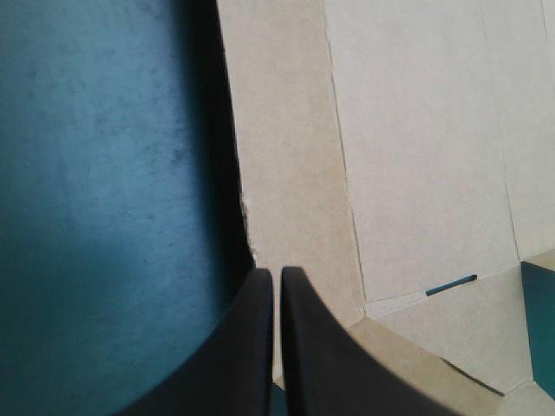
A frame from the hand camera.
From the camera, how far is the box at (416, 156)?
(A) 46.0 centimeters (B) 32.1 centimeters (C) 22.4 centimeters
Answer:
(B) 32.1 centimeters
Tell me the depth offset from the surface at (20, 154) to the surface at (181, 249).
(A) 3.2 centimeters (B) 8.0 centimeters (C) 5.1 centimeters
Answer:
(A) 3.2 centimeters
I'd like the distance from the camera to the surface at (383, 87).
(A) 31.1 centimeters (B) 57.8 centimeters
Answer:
(A) 31.1 centimeters
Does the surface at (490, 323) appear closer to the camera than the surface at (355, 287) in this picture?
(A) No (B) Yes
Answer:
(A) No
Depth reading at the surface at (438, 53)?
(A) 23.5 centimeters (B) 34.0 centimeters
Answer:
(B) 34.0 centimeters
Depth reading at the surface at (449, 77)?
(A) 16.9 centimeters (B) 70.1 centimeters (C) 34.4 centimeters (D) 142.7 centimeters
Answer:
(C) 34.4 centimeters
